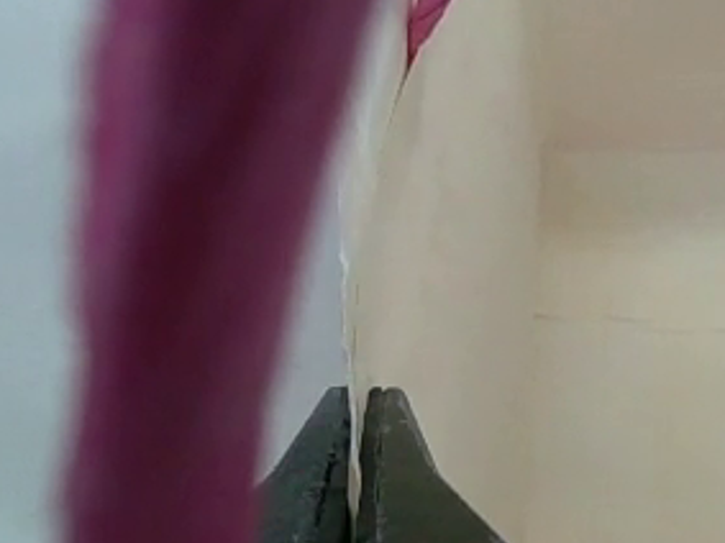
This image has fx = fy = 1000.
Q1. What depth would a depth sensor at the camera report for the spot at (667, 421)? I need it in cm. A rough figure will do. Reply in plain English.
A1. Approximately 23 centimeters.

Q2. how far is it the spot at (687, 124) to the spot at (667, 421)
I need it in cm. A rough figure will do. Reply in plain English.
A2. ~7 centimeters

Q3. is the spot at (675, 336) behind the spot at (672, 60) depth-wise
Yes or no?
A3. yes

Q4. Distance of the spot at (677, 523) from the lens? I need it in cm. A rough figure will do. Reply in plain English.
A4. Roughly 23 centimeters.

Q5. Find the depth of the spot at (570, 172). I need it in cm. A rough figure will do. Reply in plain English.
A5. Looks like 24 centimeters.

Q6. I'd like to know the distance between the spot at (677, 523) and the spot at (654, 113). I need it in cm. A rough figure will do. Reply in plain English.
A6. 9 centimeters or so.

